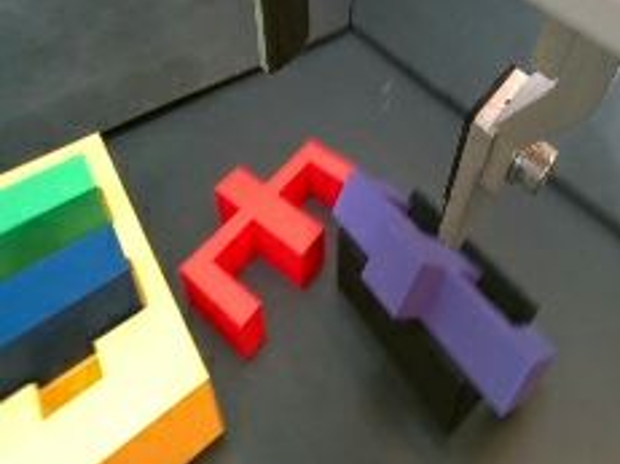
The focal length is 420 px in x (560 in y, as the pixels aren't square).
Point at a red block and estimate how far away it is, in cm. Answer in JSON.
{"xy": [269, 218], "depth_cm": 34.6}
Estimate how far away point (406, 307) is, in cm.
24.6
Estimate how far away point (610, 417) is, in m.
0.283
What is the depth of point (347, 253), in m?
0.310
